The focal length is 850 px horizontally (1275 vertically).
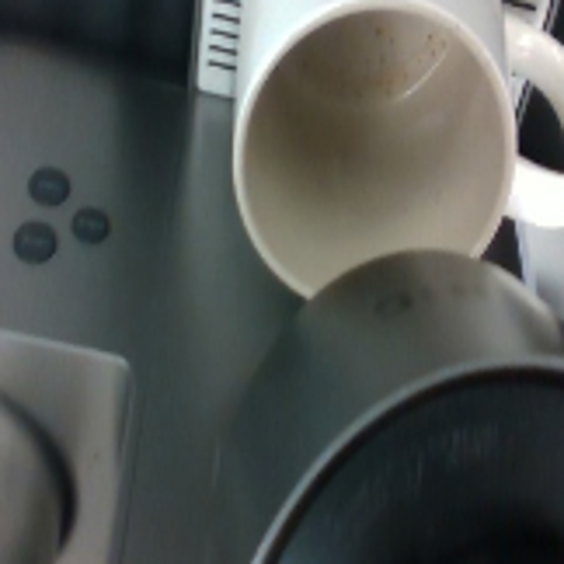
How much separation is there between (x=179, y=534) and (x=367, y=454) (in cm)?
14.8

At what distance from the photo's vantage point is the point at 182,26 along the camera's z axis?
394 millimetres

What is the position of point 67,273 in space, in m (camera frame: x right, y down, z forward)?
(-0.081, -0.002, 0.323)

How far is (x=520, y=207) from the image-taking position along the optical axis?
30.5 cm

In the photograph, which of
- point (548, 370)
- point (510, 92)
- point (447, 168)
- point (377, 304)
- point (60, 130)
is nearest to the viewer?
point (548, 370)

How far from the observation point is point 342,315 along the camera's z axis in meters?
0.180

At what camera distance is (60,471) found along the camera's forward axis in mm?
338

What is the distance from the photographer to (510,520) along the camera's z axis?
143 mm

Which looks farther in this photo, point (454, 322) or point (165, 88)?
point (165, 88)

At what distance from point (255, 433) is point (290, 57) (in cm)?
20.4

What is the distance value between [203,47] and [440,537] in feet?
0.865

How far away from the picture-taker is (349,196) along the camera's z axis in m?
0.349

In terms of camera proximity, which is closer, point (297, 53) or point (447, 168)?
point (447, 168)

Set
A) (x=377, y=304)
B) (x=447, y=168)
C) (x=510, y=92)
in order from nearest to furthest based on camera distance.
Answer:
(x=377, y=304), (x=510, y=92), (x=447, y=168)

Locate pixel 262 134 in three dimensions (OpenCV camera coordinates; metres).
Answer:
(-0.007, -0.038, 0.325)

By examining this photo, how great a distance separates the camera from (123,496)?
0.921 feet

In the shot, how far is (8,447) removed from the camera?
0.322 metres

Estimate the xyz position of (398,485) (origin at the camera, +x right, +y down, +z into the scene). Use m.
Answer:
(0.019, 0.023, 0.144)

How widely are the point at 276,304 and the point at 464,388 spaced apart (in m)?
0.189

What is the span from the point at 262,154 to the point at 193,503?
0.305ft

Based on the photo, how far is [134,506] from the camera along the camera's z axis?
0.915 ft

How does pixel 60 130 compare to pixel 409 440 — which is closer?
pixel 409 440
